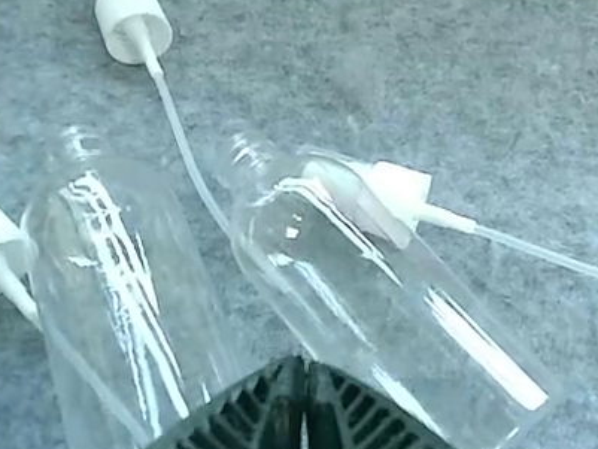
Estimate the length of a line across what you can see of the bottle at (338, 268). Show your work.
Physical size ≈ 12.0 cm
Edge pixels: (233, 157), (505, 442)
Size in the image = √((505 - 233)² + (442 - 157)²) = 394 px
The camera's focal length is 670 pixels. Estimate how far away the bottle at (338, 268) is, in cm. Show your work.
Depth = focal length · physical size / size in the image = 670 · 12.0 / 394 = 20.4 cm
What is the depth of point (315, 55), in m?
0.250
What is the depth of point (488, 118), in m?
0.242
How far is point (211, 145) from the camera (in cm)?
22.3
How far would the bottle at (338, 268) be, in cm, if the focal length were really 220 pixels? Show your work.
Depth = focal length · physical size / size in the image = 220 · 12.0 / 394 = 6.7 cm
